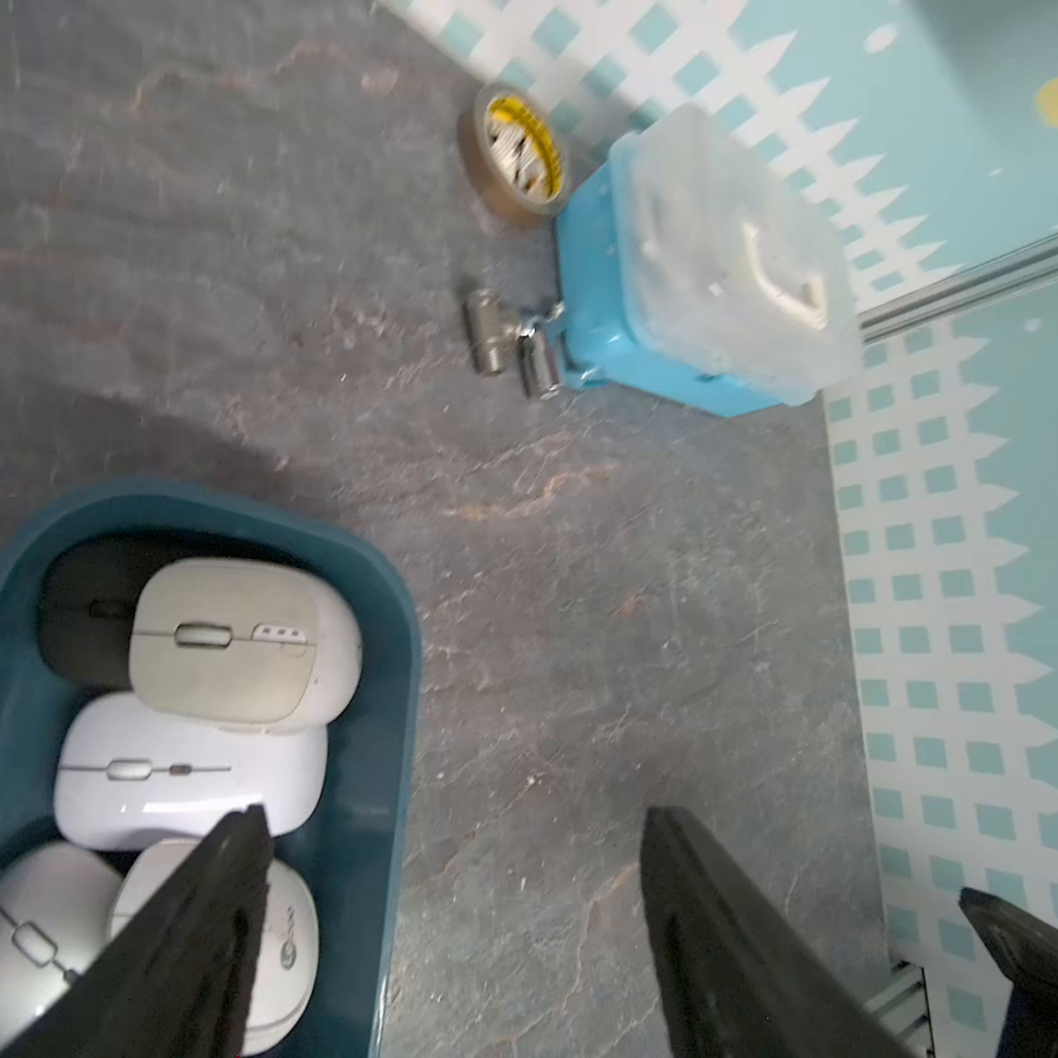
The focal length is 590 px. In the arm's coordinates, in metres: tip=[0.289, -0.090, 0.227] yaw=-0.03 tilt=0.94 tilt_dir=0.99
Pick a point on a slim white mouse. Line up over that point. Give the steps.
Slim white mouse: pixel (152, 773)
Going straight down, the gripper lands at: (173, 760)
Gap right in the picture ≈ -0.008 m
Gap up in the picture ≈ -0.004 m
Picture right, in the arm's axes = (cos(yaw), sin(yaw)) = (cos(-0.03), sin(-0.03)) = (1.000, -0.030)
Picture up, in the arm's axes = (-sin(yaw), cos(yaw)) = (0.030, 1.000)
Move = gap right × picture right + gap up × picture up = -0.008 × (1.000, -0.030) + (-0.004) × (0.030, 1.000) = (-0.008, -0.004) m
Target = tip + move = (0.289, -0.090) + (-0.008, -0.004) = (0.281, -0.094) m
Distance to move = √((-0.008)² + (-0.004)²) = 0.009 m
Lined up to begin with (within 0.02 m)? 0.009 < 0.02, so yes
